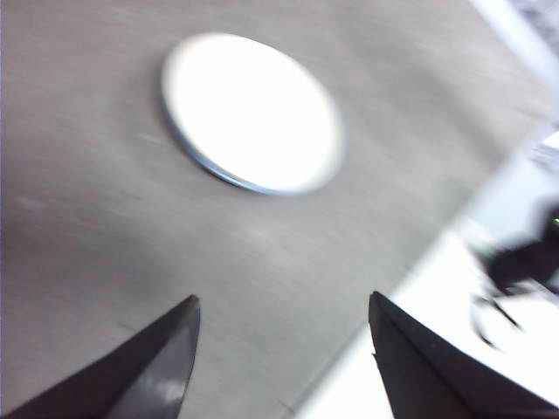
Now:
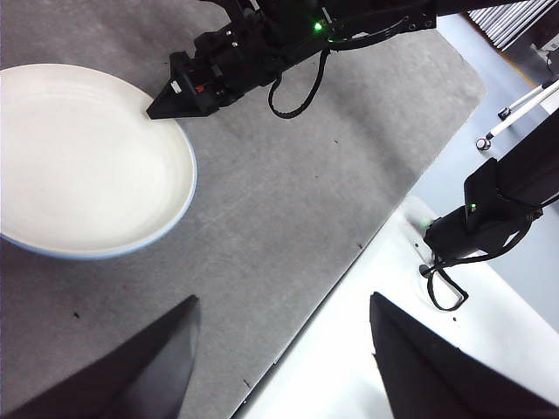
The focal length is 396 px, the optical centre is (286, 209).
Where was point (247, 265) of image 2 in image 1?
[297, 287]
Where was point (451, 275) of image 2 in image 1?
[508, 308]
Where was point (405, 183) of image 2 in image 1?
[464, 206]
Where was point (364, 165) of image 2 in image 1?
[422, 185]
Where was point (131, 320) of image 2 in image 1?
hidden
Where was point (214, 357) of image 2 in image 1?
[260, 381]
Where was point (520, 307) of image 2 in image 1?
out of view
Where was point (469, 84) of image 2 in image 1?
[537, 99]
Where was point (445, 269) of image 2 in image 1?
[501, 301]
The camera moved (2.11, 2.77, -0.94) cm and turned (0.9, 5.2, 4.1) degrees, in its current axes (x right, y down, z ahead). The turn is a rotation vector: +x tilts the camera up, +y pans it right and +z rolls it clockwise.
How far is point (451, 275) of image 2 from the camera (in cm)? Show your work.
Match in image 1: (508, 308)
Lens distortion: small
Corrected for the turn = (508, 308) rotated by (-0.9, -5.2, -4.1) degrees = (470, 296)
Shift in y = 296 - 275 = 21 px
Pixels from centre = 296 - 209 = 87 px
Depth = (focal length * move down - pixels from centre * move ahead) / shift = (396 * 2.77 - 87 * (-0.94)) / 21 = (1096.92 - (-81.78)) / 21 = 1178.7 / 21 = 56.1 cm
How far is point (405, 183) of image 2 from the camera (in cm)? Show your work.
Match in image 1: (464, 206)
Lens distortion: small
Corrected for the turn = (464, 206) rotated by (-0.9, -5.2, -4.1) degrees = (422, 201)
Shift in y = 201 - 183 = 18 px
Pixels from centre = 201 - 209 = -8 px
Depth = (focal length * move down - pixels from centre * move ahead) / shift = (396 * 2.77 - (-8) * (-0.94)) / 18 = (1096.92 - 7.52) / 18 = 1089.4 / 18 = 60.5 cm
